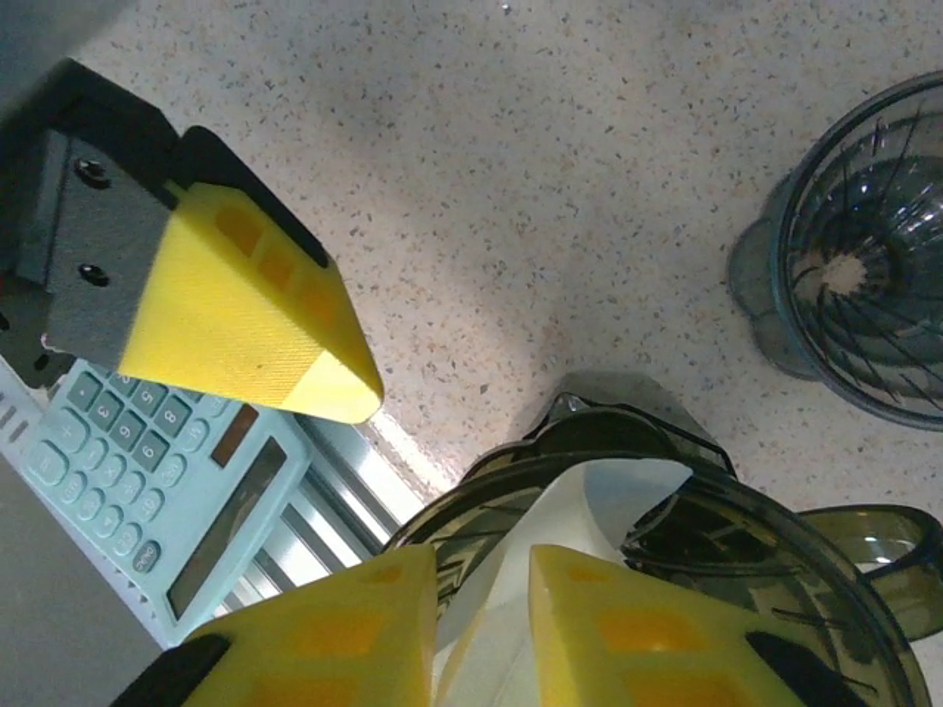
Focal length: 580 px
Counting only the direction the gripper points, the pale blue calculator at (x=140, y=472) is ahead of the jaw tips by 164 millimetres.
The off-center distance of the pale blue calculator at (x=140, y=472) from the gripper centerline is 170 millimetres left.
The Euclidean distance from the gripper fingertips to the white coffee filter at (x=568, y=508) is 17 millimetres.
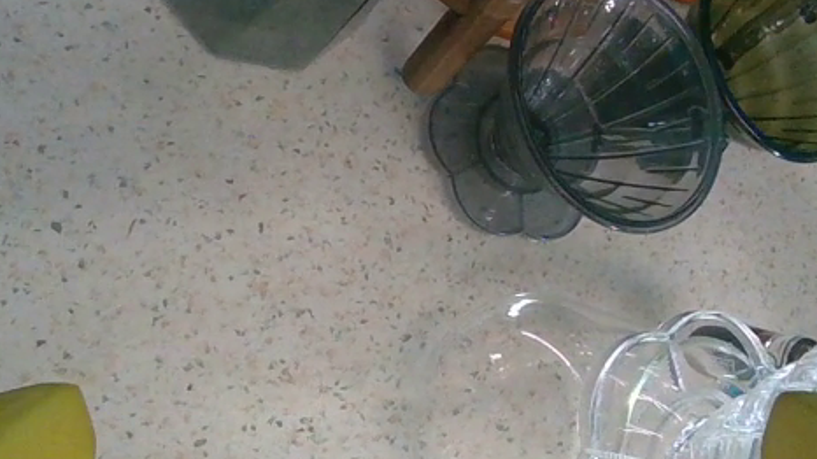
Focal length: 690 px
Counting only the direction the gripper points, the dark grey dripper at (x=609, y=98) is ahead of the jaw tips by 228 millimetres.
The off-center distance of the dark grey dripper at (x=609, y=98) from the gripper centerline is 83 millimetres right.
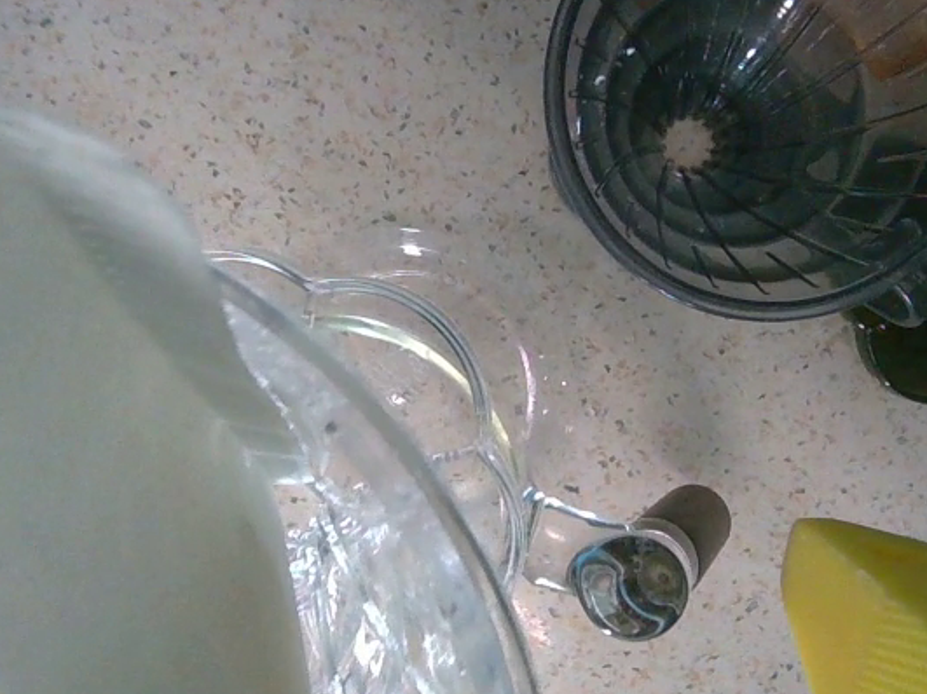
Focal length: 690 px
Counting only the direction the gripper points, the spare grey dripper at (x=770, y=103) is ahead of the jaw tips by 146 millimetres.
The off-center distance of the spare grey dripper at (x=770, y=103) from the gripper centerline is 77 millimetres right.
